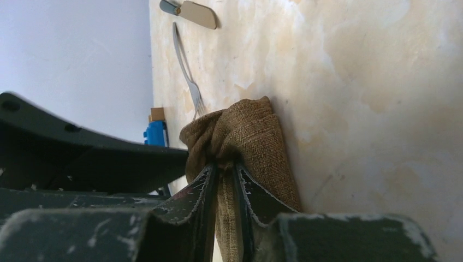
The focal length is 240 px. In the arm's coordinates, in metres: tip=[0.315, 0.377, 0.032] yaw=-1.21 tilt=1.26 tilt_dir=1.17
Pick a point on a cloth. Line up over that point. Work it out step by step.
Cloth: pixel (237, 131)
Where the gripper would land: (225, 165)
Offset right in the image ≈ 0.024 m
Offset up in the image ≈ 0.025 m
Image right, in the arm's axes = (cos(yaw), sin(yaw)) = (cos(-1.21), sin(-1.21)) = (0.353, -0.936)
Image up, in the arm's axes = (-sin(yaw), cos(yaw)) = (0.936, 0.353)
Move = offset right × image right + offset up × image up = 0.024 × (0.353, -0.936) + 0.025 × (0.936, 0.353) = (0.032, -0.014) m
Goal = tip + move = (0.315, 0.377) + (0.032, -0.014) = (0.347, 0.363) m
Distance to move = √(0.032² + (-0.014)²) = 0.035 m
Lined up before the move (within 0.02 m)? 0.035 ≥ 0.02, so no
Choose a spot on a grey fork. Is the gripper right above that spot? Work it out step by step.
Grey fork: pixel (195, 96)
Where the gripper would land: (225, 165)
Offset right in the image ≈ -0.114 m
Offset up in the image ≈ 0.042 m
Image right, in the arm's axes = (cos(yaw), sin(yaw)) = (cos(-1.21), sin(-1.21)) = (0.353, -0.936)
Image up, in the arm's axes = (-sin(yaw), cos(yaw)) = (0.936, 0.353)
Move = offset right × image right + offset up × image up = -0.114 × (0.353, -0.936) + 0.042 × (0.936, 0.353) = (-0.001, 0.122) m
Goal = tip + move = (0.315, 0.377) + (-0.001, 0.122) = (0.314, 0.499) m
Distance to move = √((-0.001)² + 0.122²) = 0.122 m
Lined up (within 0.02 m)? 0.122 ≥ 0.02, so no
